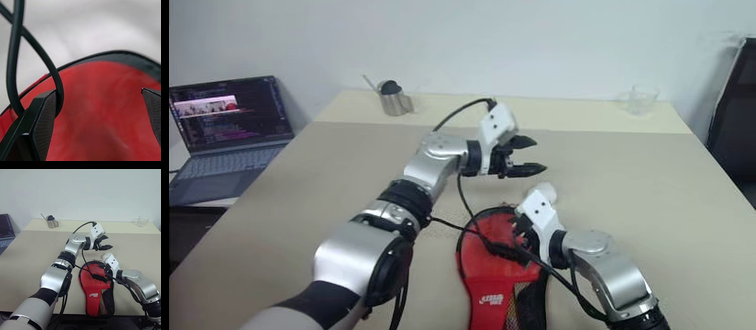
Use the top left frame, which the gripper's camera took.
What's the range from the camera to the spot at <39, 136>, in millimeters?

67 mm

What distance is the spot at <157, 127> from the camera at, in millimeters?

81 mm

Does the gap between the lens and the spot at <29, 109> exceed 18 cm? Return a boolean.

false

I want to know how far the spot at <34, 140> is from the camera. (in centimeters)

6.3 cm

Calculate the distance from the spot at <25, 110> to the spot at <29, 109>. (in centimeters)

0.2 cm

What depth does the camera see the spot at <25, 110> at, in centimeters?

7.3 cm

